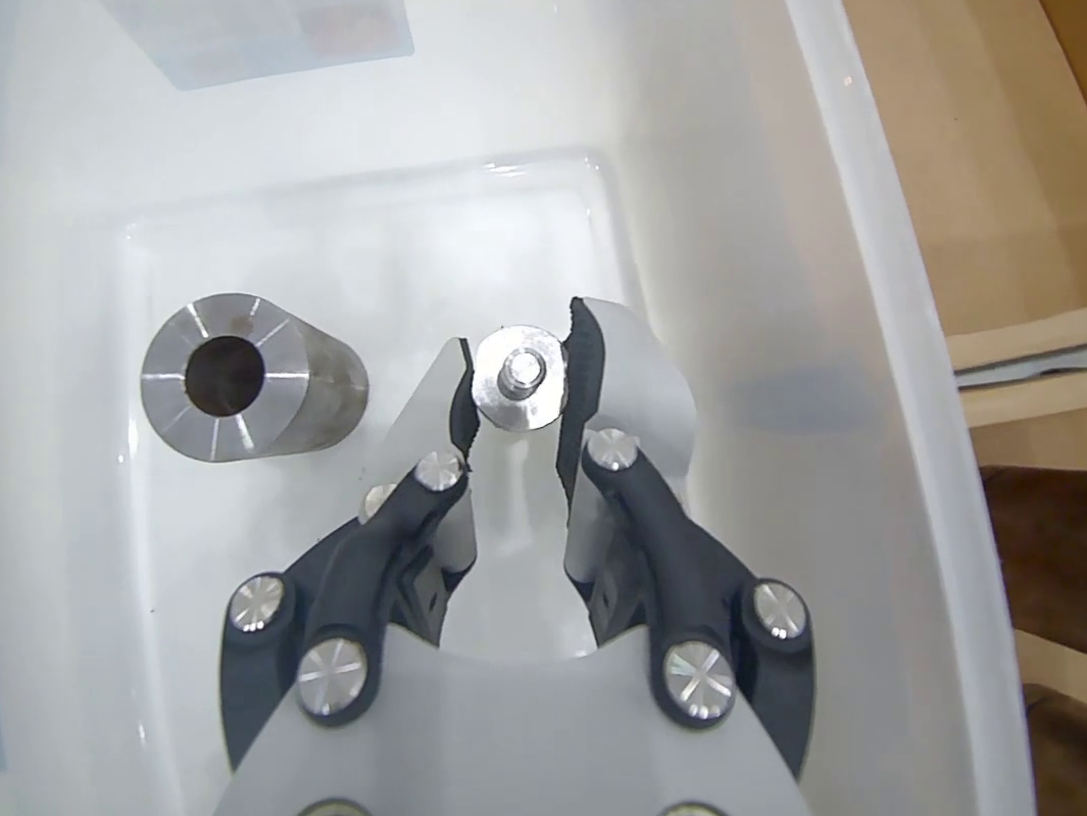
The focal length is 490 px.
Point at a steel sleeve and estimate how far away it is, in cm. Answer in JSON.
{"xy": [248, 388], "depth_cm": 11.2}
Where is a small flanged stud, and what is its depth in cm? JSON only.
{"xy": [520, 380], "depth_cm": 11.4}
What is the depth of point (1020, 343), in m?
0.103
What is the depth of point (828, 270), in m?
0.079
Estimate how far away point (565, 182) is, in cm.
17.2
